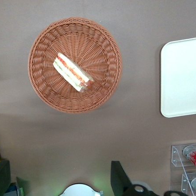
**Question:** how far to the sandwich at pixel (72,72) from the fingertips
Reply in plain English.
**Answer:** Roughly 14.6 in.

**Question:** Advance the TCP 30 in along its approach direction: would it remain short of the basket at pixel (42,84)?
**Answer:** No

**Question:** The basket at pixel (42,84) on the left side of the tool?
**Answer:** Yes

